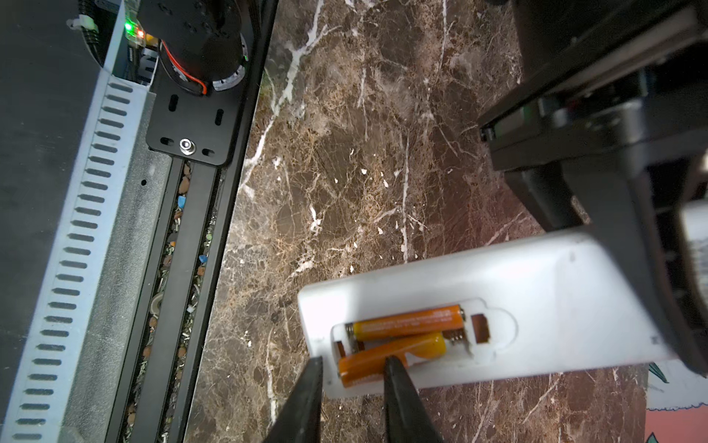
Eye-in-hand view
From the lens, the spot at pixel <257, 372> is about 10.0 in away.
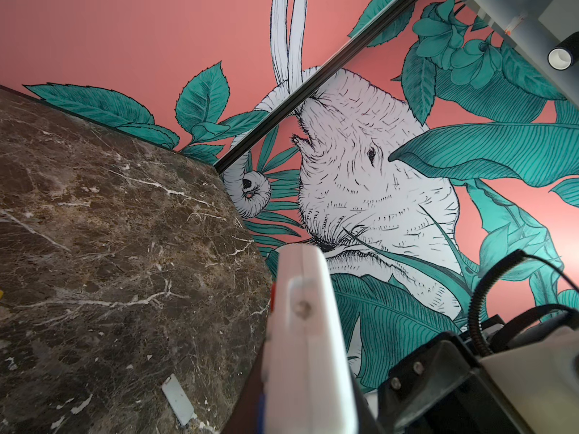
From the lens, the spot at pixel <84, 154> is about 18.0 in away.
